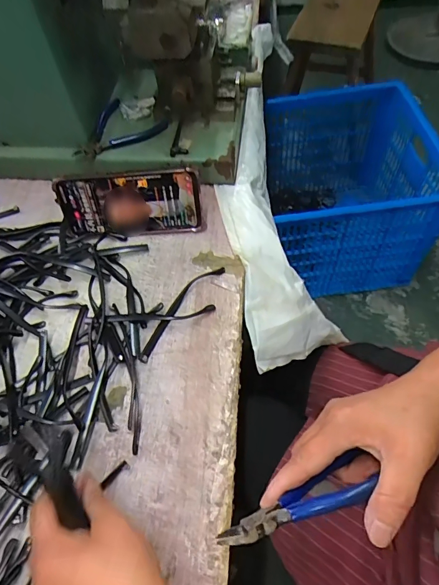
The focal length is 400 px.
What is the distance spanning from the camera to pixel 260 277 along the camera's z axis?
18.30 inches

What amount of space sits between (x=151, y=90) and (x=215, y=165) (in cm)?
17.2

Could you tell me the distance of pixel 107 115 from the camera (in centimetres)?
54.0

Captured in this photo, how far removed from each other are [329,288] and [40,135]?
0.962 metres

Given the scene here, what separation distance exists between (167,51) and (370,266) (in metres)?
0.920

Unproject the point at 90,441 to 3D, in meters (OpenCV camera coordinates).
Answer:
(-0.118, 0.136, 0.366)

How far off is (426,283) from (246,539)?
124.6 cm

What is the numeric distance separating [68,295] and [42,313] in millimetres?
34

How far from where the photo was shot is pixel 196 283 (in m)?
0.448

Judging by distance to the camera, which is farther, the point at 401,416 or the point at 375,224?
the point at 375,224

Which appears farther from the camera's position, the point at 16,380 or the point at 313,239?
the point at 313,239

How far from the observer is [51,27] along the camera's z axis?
0.426 m

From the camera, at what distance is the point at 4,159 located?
0.546m

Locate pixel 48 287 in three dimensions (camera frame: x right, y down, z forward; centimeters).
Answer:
(-19.8, -0.6, 46.3)

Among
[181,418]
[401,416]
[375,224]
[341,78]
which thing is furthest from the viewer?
[341,78]

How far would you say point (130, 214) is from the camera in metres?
0.473

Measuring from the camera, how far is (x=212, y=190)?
1.720ft

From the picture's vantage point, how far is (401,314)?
1.234 metres

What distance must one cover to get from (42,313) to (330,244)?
808 mm

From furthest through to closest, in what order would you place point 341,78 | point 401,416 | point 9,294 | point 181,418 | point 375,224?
point 341,78 > point 375,224 > point 9,294 > point 181,418 > point 401,416

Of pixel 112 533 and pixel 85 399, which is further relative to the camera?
pixel 85 399

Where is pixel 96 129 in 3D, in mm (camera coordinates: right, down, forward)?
(-158, -210, 514)

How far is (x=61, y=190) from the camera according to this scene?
17.85 inches
